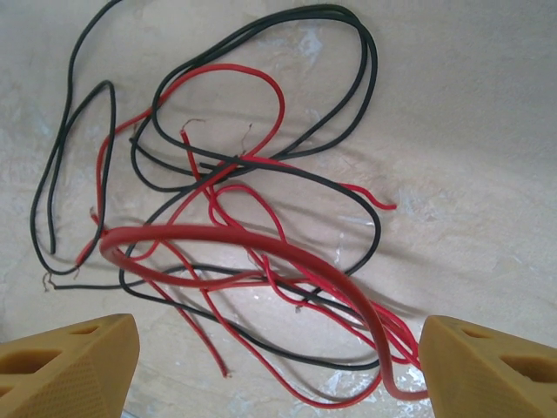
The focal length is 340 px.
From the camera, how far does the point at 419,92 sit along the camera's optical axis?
183 mm

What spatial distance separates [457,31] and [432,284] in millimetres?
135

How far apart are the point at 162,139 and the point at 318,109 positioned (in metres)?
0.111

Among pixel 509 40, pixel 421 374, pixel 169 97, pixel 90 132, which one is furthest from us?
pixel 90 132

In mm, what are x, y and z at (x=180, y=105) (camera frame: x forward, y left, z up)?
(230, 65, 68)

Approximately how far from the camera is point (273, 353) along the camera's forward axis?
0.230 m

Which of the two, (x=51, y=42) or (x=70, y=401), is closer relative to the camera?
(x=70, y=401)

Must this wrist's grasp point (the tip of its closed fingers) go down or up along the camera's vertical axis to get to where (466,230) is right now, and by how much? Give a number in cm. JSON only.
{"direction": "up", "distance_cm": 2.1}

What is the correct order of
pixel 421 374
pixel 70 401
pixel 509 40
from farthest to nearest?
pixel 421 374 → pixel 509 40 → pixel 70 401

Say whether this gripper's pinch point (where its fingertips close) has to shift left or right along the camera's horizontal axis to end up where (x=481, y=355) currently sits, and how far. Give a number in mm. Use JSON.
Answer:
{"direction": "right", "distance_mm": 41}

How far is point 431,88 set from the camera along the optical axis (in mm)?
181

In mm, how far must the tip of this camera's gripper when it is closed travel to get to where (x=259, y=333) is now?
150

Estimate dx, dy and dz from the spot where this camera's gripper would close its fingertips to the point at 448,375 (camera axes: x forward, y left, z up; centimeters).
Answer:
(-1.4, -4.0, -0.6)

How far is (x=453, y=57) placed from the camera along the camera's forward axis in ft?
0.576

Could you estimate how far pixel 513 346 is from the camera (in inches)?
2.88

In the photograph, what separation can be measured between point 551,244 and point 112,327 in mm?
201

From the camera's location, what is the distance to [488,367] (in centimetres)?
6.6

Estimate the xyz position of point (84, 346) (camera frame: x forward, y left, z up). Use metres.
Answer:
(0.073, 0.041, -0.030)

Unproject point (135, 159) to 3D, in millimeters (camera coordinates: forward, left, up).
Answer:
(245, 101, 34)

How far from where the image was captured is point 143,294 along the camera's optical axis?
10.30 inches

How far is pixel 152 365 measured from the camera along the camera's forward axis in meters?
0.269

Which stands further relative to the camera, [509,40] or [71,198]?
[71,198]

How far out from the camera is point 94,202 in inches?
10.48

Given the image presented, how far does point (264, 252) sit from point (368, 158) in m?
0.086

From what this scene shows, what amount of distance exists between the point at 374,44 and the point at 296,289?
0.150 metres

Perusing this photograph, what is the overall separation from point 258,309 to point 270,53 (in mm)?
164

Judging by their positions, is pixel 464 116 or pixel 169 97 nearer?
pixel 464 116
